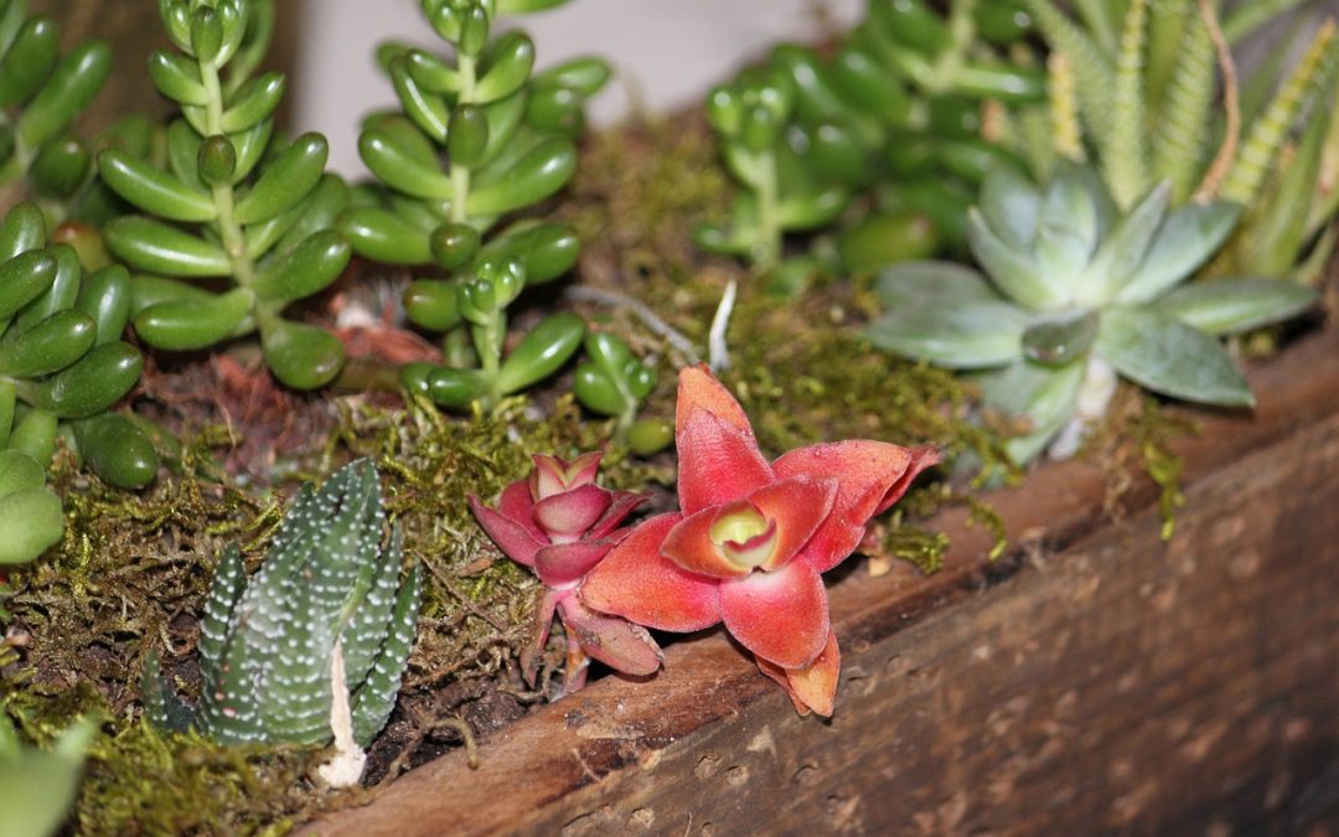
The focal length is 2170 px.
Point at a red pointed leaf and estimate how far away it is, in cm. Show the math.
Pixel: (854, 489)
Endpoints: (805, 553), (890, 445)
Size in the image = √((890 − 805)² + (553 − 445)²) = 137 px
Actual size ≈ 2.0 cm
Depth = focal length × actual size / size in the image = 2170 × 2.0 / 137 = 31.7 cm
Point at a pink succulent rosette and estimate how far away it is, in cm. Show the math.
Pixel: (753, 540)
Endpoints: (667, 629), (852, 440)
Size in the image = √((852 − 667)² + (629 − 440)²) = 264 px
Actual size ≈ 3.8 cm
Depth = focal length × actual size / size in the image = 2170 × 3.8 / 264 = 31.2 cm
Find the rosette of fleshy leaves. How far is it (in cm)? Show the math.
Pixel: (1082, 305)
Endpoints: (869, 325), (1316, 298)
Size in the image = √((1316 − 869)² + (325 − 298)²) = 448 px
Actual size ≈ 7.7 cm
Depth = focal length × actual size / size in the image = 2170 × 7.7 / 448 = 37.3 cm
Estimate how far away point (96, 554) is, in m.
0.33
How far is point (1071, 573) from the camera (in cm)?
36.5
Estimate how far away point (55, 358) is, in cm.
31.6
